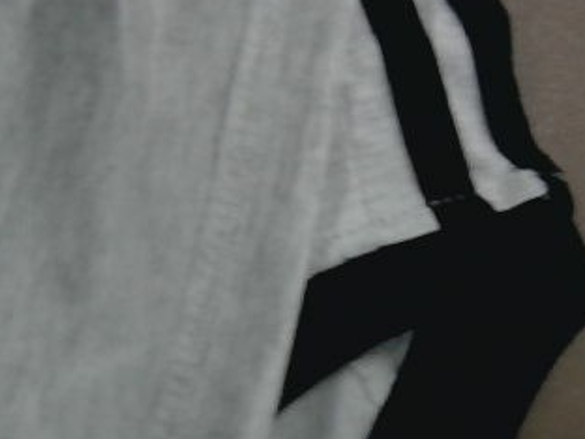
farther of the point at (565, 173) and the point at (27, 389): The point at (565, 173)
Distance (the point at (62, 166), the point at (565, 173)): 104 mm
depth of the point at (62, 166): 170 mm
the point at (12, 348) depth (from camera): 161 mm
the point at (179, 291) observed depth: 166 mm
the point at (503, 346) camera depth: 174 mm
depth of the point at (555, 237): 182 mm
